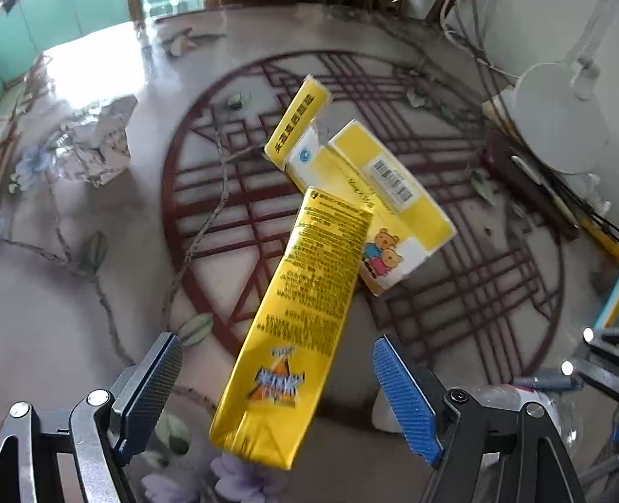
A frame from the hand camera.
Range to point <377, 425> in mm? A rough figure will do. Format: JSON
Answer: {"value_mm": 164}
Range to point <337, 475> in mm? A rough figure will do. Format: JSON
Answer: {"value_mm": 147}
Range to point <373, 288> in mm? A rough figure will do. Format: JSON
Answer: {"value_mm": 192}
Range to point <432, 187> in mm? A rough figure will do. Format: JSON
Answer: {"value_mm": 255}
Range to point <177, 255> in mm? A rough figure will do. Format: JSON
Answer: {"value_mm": 186}
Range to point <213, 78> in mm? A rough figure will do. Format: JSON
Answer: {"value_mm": 272}
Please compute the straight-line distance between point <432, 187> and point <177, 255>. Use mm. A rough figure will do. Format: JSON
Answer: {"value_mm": 222}
